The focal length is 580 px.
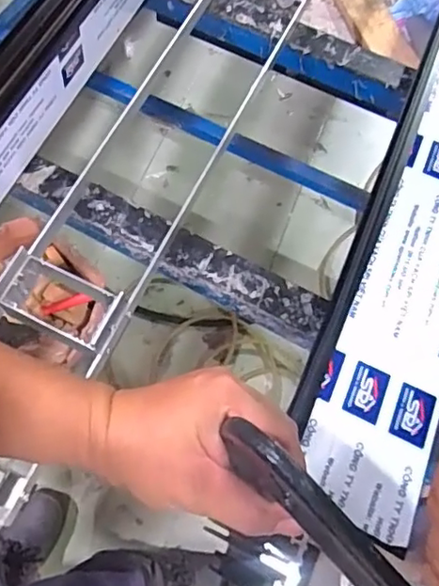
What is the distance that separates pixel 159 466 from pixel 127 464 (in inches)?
0.78

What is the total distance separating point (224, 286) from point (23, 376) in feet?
0.883

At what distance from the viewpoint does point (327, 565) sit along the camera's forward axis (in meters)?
0.418

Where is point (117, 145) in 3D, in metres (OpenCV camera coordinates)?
(-0.285, -0.410, 1.562)

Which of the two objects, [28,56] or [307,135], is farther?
[307,135]

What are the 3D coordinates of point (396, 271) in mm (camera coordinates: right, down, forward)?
(162, -22, 552)

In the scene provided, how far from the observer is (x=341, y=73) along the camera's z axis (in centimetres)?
72.1

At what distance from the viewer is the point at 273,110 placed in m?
1.692

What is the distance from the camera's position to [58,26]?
22.48 inches

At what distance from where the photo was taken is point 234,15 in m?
0.723

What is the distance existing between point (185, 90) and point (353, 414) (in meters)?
1.379

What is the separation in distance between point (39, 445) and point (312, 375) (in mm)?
241

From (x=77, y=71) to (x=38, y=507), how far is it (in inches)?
35.58

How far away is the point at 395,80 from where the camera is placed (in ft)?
2.315

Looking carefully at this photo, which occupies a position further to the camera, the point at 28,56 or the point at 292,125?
the point at 292,125

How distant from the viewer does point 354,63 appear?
710 mm

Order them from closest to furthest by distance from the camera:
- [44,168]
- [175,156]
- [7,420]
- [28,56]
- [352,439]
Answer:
[7,420]
[352,439]
[28,56]
[44,168]
[175,156]

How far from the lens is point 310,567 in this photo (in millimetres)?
422

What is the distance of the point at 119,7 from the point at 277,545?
0.575 m

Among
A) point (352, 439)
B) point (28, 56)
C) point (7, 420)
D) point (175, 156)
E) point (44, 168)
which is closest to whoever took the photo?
point (7, 420)

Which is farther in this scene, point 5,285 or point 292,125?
point 292,125

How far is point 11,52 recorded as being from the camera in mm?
552

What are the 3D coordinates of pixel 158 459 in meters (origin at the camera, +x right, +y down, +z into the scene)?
(-0.037, 0.096, 0.358)
